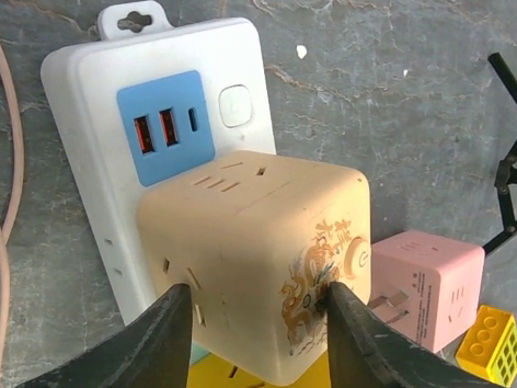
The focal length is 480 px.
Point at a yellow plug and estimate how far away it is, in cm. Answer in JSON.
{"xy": [253, 224], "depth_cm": 12.6}
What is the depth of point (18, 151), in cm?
16.1
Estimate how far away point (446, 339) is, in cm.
29.8
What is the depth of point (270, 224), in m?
0.124
